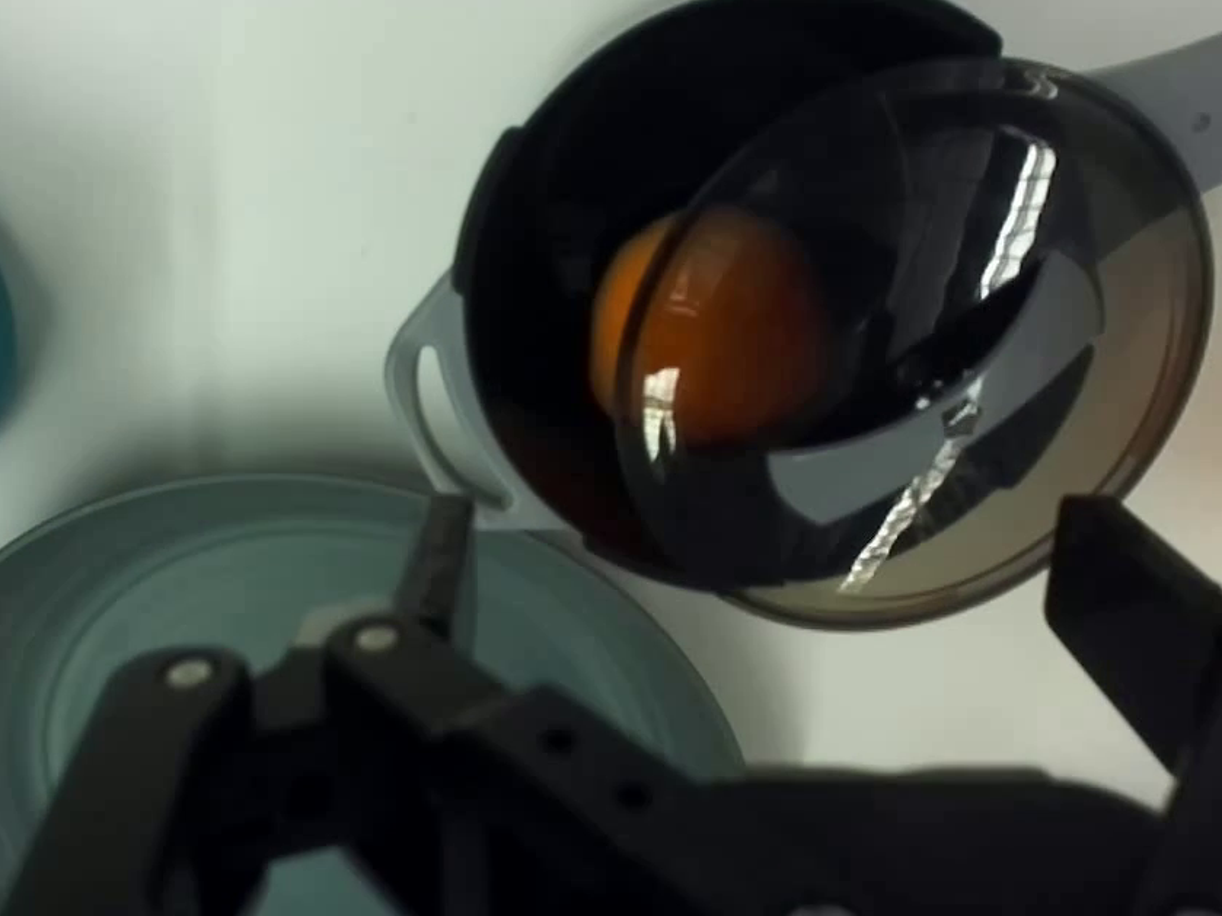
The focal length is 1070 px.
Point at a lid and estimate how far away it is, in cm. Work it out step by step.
Pixel: (913, 324)
Edge pixels: (662, 546), (1157, 134)
Apparent size = sqrt((1157 - 662)^2 + (546 - 134)^2) = 644 px
True size ≈ 10.7 cm
Depth = focal length * true size / apparent size = 1070 * 10.7 / 644 = 17.8 cm
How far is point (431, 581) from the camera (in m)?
0.13
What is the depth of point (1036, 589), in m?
0.30
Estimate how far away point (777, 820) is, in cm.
8.4
